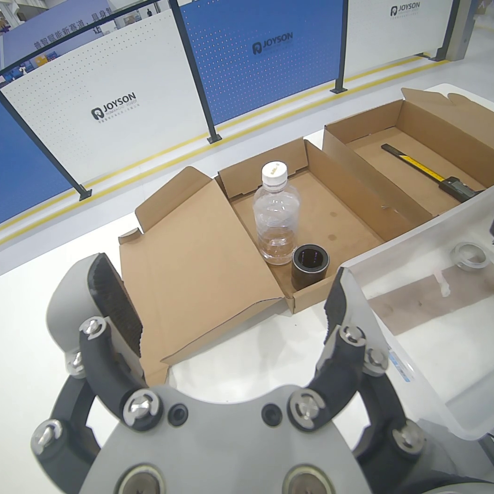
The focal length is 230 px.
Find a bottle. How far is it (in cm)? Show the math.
Position in the image: (276, 224)
Edges: (252, 210), (299, 215)
Size in the image = sqrt((299 - 252)**2 + (215 - 210)**2) = 47 px
Physical size ~ 6.5 cm
Depth = focal length * physical size / size in the image = 230 * 6.5 / 47 = 31.8 cm
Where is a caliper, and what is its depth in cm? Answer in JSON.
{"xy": [431, 171], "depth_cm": 42.8}
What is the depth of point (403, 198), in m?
0.352
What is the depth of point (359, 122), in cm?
50.4
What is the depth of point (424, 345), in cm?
28.3
